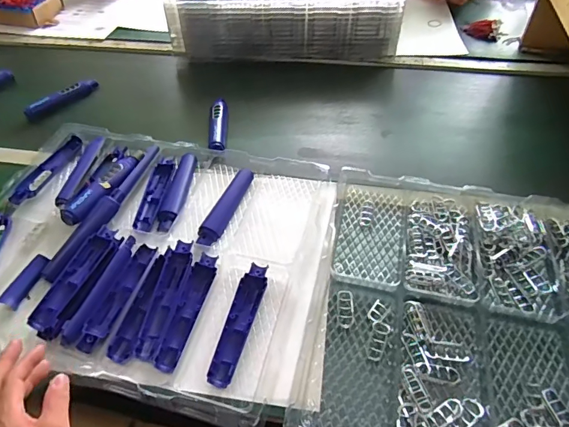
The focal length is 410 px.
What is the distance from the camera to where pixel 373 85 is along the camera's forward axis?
0.933 metres

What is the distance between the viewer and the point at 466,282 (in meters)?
0.598

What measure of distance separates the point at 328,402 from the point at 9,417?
1.089 feet

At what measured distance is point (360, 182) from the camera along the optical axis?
725 millimetres

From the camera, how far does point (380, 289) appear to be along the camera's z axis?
0.598 m

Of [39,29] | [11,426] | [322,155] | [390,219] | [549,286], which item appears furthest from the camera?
[39,29]

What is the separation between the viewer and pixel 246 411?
50.3 cm

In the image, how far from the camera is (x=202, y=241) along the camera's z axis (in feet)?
2.143

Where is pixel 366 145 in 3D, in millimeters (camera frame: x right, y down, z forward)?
(164, -139, 818)

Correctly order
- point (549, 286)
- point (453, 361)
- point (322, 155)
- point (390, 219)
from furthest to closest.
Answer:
point (322, 155) → point (390, 219) → point (549, 286) → point (453, 361)

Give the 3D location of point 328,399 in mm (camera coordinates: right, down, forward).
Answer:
(52, 218, 512)

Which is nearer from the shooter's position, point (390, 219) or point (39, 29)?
point (390, 219)

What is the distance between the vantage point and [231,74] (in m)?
1.047

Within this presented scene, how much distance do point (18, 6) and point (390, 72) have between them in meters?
1.063

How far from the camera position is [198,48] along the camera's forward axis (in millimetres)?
1002

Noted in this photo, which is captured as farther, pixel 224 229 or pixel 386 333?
pixel 224 229

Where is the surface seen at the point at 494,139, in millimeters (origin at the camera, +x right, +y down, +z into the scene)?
(435, -156, 847)

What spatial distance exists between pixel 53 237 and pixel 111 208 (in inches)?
4.76

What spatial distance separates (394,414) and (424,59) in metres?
0.828

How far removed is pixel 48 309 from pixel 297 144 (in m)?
0.508

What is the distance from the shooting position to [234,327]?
560 mm

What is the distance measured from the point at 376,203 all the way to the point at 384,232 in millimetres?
60

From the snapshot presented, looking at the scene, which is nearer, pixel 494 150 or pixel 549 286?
pixel 549 286
